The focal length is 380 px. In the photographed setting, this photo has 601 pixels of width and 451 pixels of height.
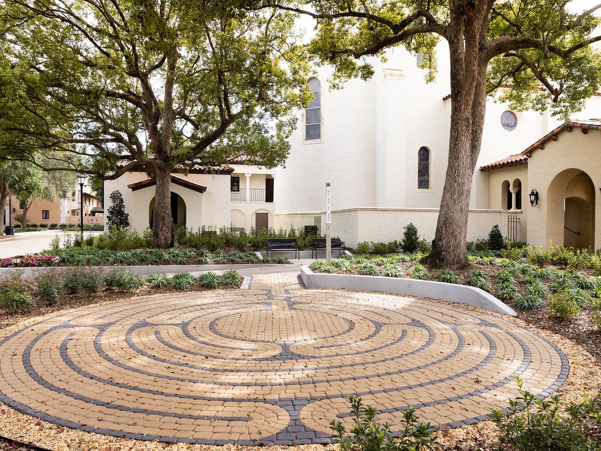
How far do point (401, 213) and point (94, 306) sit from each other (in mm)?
13904

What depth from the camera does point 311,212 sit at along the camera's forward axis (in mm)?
24650

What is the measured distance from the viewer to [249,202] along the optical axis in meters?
27.2

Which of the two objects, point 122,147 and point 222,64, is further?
point 122,147

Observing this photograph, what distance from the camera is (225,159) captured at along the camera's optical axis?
1691cm

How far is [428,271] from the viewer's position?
35.4 ft

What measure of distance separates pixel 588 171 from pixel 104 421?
16621mm

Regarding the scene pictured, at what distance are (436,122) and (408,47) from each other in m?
10.6

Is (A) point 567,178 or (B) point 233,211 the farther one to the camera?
(B) point 233,211

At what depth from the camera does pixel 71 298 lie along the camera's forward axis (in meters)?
9.17

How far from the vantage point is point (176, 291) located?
1033 cm

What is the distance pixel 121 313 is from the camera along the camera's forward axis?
7.72m

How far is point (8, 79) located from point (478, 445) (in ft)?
48.8

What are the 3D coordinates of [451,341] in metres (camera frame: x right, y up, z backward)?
(2.36, -1.81, -5.86)

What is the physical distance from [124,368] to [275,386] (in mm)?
2009

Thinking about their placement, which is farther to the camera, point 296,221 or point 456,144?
point 296,221

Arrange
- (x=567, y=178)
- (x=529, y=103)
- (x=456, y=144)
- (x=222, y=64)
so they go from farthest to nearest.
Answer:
(x=529, y=103), (x=567, y=178), (x=222, y=64), (x=456, y=144)

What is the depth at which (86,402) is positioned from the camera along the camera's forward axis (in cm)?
383

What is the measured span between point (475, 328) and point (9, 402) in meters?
6.63

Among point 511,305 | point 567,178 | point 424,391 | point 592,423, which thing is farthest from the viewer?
point 567,178

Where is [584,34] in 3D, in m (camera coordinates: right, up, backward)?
(9.49, 6.37, -12.47)

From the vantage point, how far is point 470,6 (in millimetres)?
9815

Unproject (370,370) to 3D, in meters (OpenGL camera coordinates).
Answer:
(0.87, -1.81, -4.67)
